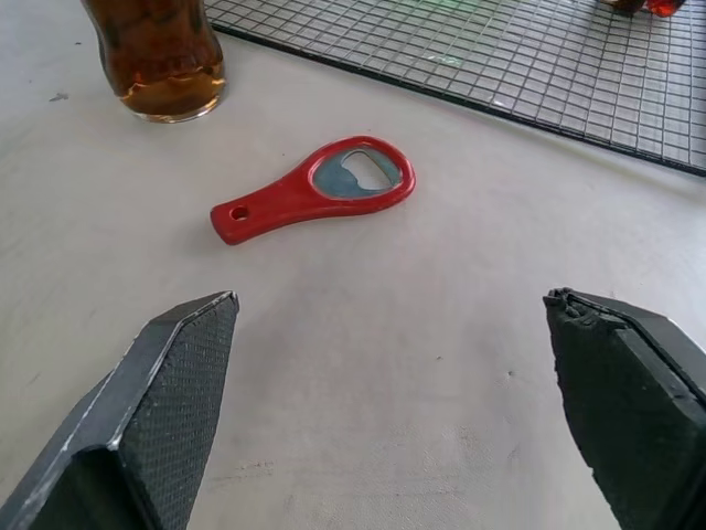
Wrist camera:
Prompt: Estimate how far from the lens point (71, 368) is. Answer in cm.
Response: About 13.1 centimetres

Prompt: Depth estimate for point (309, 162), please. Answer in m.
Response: About 0.188 metres

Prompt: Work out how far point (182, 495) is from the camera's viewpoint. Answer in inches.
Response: About 2.7 inches

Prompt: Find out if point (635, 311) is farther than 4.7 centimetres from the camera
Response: Yes

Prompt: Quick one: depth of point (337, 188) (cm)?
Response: About 18.3 centimetres

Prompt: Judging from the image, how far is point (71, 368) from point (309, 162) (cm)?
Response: About 11.6 centimetres

